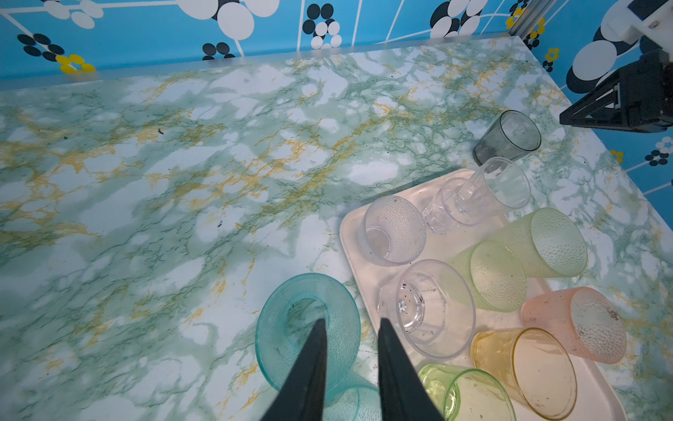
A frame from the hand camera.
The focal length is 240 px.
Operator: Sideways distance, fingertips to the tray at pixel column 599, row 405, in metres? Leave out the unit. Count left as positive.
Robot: -0.331
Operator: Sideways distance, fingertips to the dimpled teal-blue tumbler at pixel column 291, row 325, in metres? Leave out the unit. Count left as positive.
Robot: 0.069
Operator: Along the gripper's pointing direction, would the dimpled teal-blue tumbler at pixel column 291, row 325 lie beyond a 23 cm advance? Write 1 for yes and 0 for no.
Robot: 0
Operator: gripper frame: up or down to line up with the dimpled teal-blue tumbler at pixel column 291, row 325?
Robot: down
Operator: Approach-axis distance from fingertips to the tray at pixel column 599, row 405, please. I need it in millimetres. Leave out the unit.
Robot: 97
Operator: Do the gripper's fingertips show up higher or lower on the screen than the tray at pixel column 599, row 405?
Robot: higher
